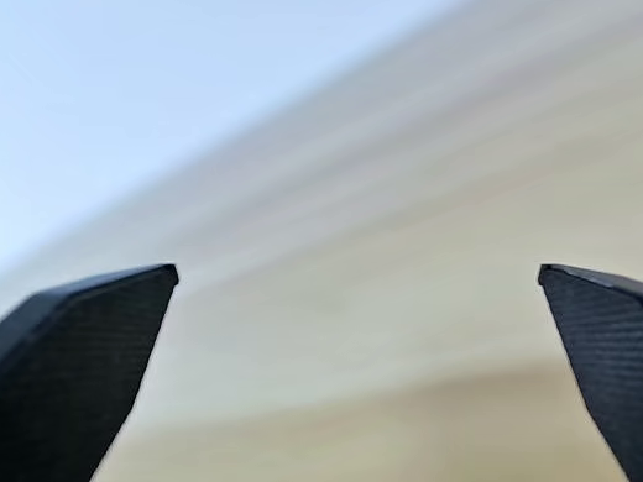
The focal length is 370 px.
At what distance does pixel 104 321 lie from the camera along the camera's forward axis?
6.8 centimetres

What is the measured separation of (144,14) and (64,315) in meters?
0.562

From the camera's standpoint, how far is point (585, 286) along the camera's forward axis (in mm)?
80

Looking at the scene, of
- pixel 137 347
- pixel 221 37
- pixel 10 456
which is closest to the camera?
pixel 10 456

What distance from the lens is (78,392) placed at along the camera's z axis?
6.2cm

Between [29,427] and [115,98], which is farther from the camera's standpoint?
[115,98]

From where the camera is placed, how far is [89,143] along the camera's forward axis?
1.960 ft

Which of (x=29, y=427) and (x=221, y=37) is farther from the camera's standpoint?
(x=221, y=37)

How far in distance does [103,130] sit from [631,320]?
2.217 ft

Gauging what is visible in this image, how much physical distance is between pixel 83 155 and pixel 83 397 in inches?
26.25

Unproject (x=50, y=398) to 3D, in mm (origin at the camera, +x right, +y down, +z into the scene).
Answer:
(-41, 24, 57)

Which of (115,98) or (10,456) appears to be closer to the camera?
(10,456)

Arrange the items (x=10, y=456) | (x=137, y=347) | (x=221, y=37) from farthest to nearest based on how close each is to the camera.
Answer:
(x=221, y=37), (x=137, y=347), (x=10, y=456)

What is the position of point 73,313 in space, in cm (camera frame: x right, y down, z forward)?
(-4.0, 1.2, 6.1)

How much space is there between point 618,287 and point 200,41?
56.2 cm

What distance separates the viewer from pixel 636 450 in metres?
0.065

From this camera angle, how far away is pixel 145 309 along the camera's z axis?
82 mm

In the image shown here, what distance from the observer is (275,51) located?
1.678 ft

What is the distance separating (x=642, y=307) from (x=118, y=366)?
95mm

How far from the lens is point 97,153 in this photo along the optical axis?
0.607 m

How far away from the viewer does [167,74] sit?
53.2 centimetres

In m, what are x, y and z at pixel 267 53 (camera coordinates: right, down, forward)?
(-0.073, -0.254, 0.513)
